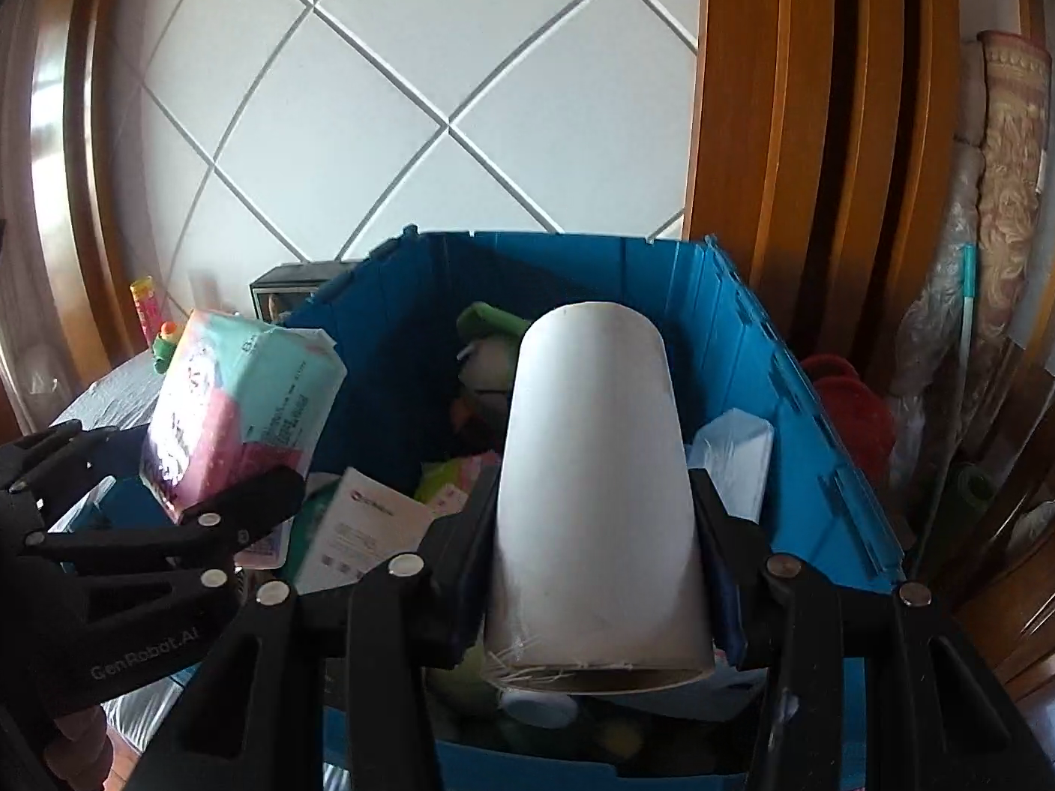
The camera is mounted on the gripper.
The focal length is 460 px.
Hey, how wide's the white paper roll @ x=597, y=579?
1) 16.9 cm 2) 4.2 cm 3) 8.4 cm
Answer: 2) 4.2 cm
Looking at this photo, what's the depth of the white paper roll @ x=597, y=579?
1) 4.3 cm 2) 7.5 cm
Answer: 2) 7.5 cm
